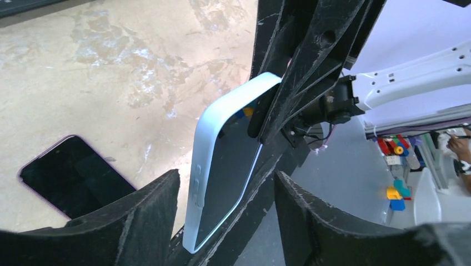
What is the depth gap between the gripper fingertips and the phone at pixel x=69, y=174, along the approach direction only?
6.6 centimeters

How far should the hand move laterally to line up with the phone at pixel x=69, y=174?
Left 18.5 centimeters

